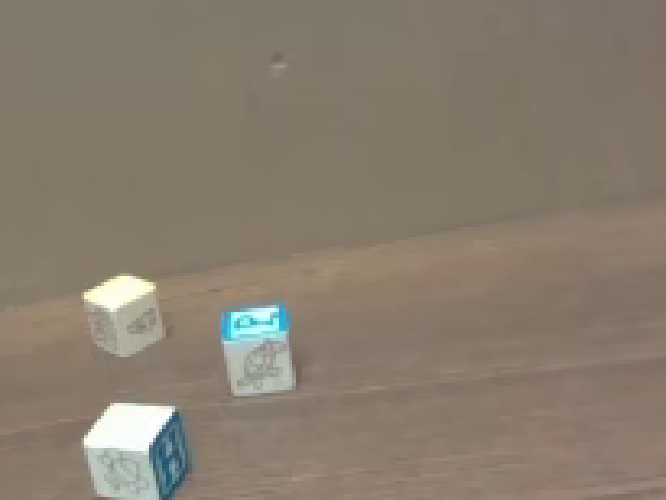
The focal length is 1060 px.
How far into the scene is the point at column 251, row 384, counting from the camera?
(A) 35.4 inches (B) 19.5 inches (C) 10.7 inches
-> (B) 19.5 inches
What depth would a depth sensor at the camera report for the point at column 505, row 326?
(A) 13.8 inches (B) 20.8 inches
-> (B) 20.8 inches
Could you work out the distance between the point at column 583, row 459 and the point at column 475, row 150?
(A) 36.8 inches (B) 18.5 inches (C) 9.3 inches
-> (C) 9.3 inches
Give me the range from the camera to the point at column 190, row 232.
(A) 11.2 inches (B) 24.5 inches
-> (B) 24.5 inches
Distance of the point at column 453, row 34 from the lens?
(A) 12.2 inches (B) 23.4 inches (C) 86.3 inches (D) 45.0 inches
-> (B) 23.4 inches
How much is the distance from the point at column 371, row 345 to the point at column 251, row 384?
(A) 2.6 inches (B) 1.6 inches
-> (A) 2.6 inches
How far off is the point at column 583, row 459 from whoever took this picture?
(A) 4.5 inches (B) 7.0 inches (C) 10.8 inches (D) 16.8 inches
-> (D) 16.8 inches
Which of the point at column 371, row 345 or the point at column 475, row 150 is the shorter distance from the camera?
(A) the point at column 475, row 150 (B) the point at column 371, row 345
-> (B) the point at column 371, row 345
